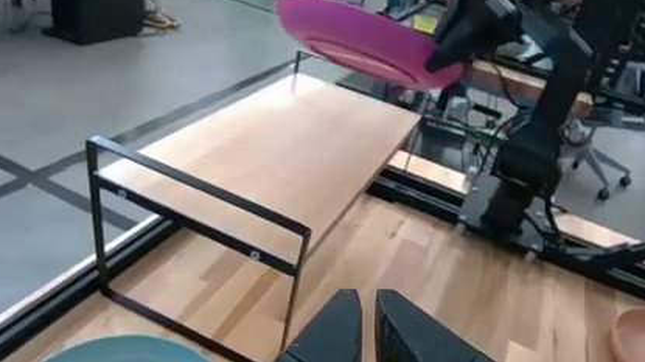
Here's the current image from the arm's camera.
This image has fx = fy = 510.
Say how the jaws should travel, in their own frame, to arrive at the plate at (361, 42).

18mm to the right, then 55mm up, then 364mm forward

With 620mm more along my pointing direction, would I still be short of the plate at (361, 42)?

no

